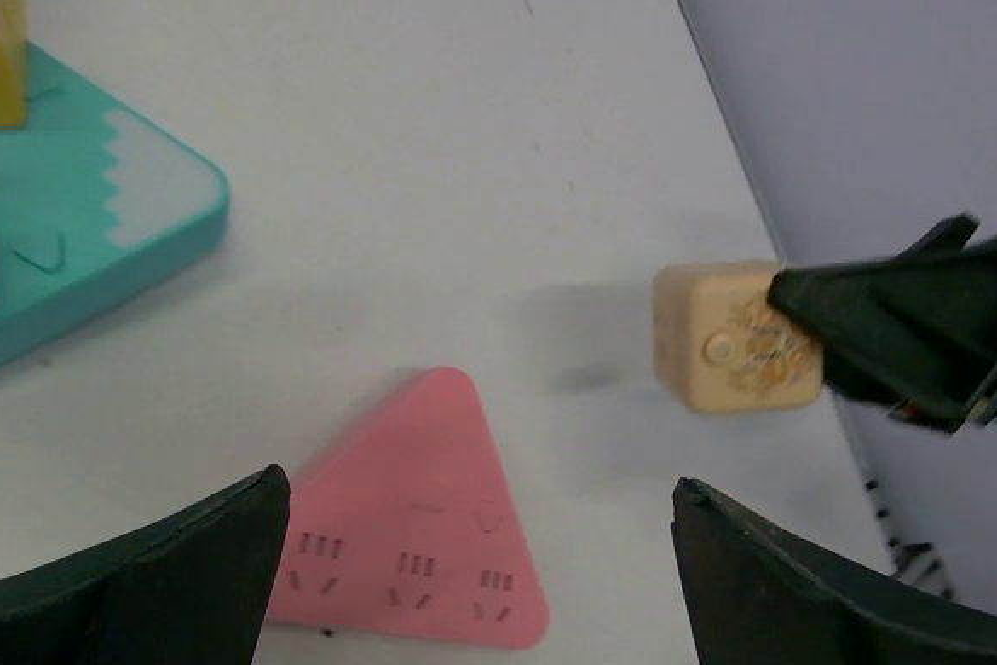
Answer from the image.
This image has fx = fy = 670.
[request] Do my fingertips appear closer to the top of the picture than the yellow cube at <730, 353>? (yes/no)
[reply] no
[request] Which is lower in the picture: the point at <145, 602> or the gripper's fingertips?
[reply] the point at <145, 602>
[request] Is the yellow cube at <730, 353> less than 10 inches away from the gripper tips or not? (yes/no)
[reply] yes
